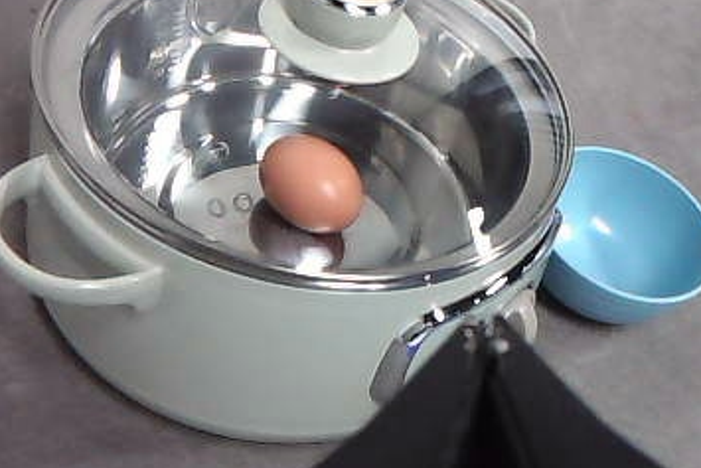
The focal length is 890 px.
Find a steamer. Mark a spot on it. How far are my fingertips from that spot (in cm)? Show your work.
Where the fingertips would meet: at (492, 380), depth ≈ 12.3 cm
Steamer: at (214, 348), depth ≈ 35.1 cm
Ahead = object depth - fingertip depth = 35.1 - 12.3 = 22.8 cm
Right of the fingertips ≈ -10.7 cm
Down from the fingertips ≈ 4.2 cm
Total distance = sqrt(ahead^2 + right^2 + down^2) = sqrt(22.8^2 + (-10.7)^2 + 4.2^2) = 25.5 cm
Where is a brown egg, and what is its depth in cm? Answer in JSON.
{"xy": [311, 184], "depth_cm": 43.2}
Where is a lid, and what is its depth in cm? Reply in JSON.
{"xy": [490, 115], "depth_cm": 47.2}
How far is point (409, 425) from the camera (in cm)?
9.6
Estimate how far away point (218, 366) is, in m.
0.36
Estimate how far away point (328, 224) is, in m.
0.44
